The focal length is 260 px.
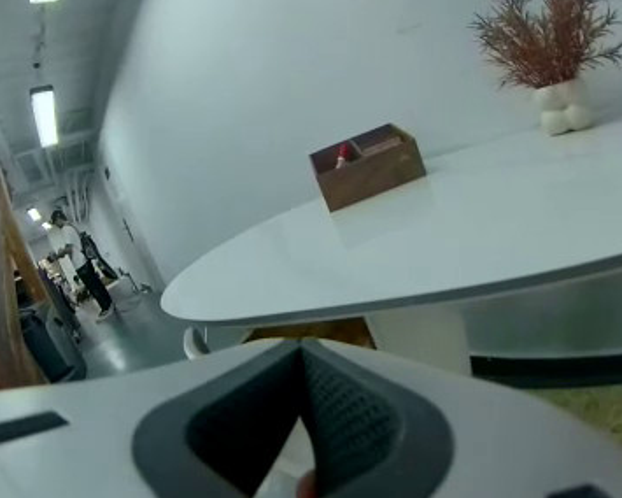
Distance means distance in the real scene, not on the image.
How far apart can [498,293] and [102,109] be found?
11.419 ft

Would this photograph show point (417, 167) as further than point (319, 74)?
No

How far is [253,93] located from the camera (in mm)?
870

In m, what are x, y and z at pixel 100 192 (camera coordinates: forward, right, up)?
(3.669, -3.601, 0.864)

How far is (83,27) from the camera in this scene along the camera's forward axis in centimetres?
123.3

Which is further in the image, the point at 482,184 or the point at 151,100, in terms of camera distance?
the point at 151,100

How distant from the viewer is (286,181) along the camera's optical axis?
98.7cm

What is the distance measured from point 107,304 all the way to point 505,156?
458.5 cm

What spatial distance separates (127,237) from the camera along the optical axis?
138.23 inches

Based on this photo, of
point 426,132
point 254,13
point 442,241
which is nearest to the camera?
point 442,241

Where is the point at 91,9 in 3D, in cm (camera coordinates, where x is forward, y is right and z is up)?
(111.9, -169.5, 177.1)

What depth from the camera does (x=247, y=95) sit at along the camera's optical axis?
34.95 inches

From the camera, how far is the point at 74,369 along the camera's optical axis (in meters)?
1.64

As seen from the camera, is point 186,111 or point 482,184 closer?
point 482,184

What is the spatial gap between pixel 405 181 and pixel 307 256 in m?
0.27

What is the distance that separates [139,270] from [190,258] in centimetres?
257.8

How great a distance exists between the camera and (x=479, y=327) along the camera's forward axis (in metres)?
0.75

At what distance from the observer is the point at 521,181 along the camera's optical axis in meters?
0.25

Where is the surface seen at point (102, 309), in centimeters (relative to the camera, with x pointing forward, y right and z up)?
(329.2, -306.0, -100.4)

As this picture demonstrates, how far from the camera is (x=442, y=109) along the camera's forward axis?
553 millimetres

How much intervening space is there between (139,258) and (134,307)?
28.07 inches

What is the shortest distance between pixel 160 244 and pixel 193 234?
0.95 meters

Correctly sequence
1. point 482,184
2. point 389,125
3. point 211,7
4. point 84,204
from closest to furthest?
point 482,184, point 389,125, point 211,7, point 84,204
